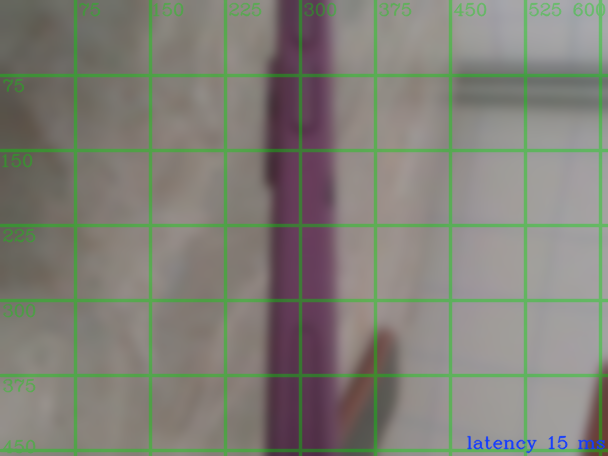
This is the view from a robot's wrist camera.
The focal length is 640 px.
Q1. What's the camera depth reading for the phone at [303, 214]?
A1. ~85 millimeters

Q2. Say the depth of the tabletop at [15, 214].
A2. ~145 millimeters

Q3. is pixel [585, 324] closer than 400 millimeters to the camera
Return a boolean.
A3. false

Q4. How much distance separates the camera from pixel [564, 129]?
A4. ~681 millimeters

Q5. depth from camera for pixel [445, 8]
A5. ~570 millimeters

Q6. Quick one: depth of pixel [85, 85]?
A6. ~164 millimeters

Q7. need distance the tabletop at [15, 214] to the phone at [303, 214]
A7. ~90 millimeters

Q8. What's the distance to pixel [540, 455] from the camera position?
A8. ~584 millimeters

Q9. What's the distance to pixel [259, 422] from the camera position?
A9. ~287 millimeters

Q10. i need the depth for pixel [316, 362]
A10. ~78 millimeters

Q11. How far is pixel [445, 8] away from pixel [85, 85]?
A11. ~469 millimeters

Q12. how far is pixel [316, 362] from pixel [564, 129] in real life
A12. ~671 millimeters

